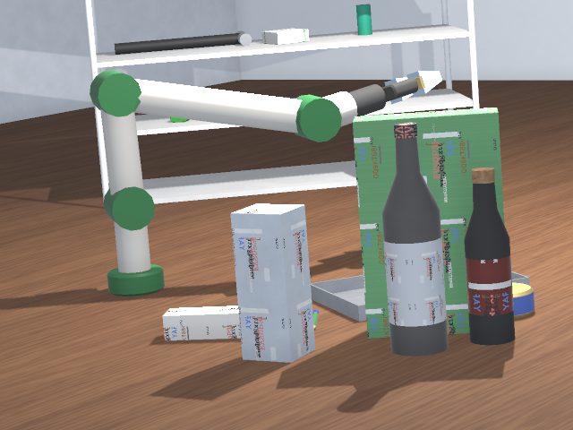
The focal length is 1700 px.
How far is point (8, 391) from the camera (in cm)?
220.5
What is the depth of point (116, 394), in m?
2.148
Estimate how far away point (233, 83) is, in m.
6.215
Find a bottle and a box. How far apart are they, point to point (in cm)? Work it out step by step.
Bottle: at (414, 255), depth ≈ 219.8 cm
Box: at (273, 282), depth ≈ 222.5 cm
Difference across the image ≈ 18.6 cm
Depth difference = 222.5 − 219.8 = 2.7 cm
Straight-line distance = √(difference across the image² + depth difference²) = √(18.6² + 2.7²) = 18.8 cm
